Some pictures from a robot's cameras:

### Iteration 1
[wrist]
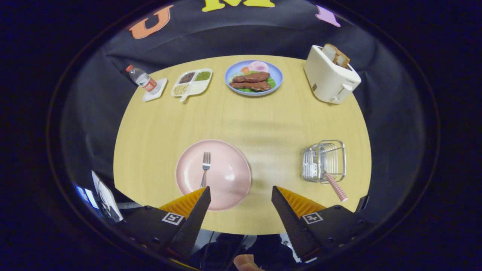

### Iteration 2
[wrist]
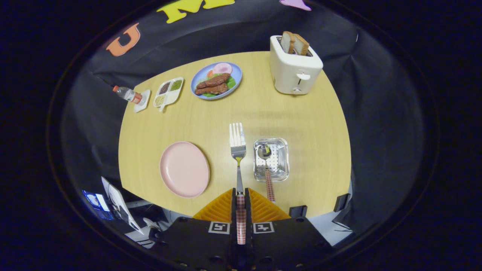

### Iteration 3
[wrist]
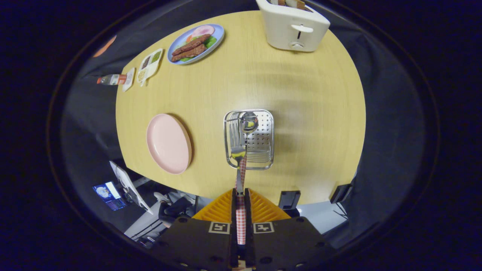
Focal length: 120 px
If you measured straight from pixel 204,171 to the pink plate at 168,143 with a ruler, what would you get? 15.7cm
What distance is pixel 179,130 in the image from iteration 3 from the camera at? 31.2cm
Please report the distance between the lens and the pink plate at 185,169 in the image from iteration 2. 35.9cm
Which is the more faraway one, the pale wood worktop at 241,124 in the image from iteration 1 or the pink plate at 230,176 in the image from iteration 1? The pale wood worktop
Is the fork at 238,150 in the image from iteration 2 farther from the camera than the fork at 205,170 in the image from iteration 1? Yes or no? No
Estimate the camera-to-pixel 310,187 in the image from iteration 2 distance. 30.6cm
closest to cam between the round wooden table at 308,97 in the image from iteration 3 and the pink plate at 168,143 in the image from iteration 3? The round wooden table
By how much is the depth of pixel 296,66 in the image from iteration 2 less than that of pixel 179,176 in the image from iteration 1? 5.8cm
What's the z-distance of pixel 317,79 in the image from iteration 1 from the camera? 30.5cm
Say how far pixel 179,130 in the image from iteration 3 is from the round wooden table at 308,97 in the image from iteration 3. 35.0cm
